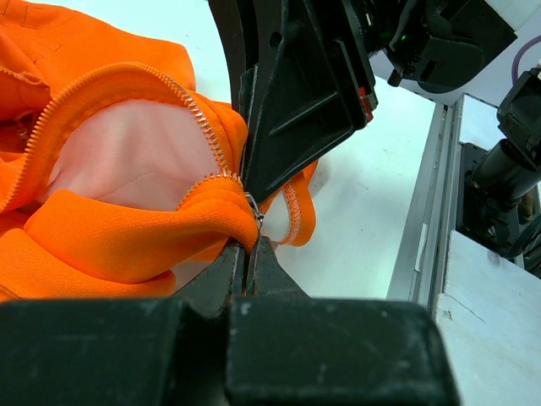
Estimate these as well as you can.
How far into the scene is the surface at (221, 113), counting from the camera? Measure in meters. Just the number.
0.147
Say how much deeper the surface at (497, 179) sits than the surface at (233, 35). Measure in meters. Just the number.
0.216
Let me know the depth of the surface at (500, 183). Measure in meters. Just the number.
0.394
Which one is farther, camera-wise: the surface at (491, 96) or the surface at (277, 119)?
surface at (491, 96)
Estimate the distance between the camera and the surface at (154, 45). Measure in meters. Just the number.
0.417
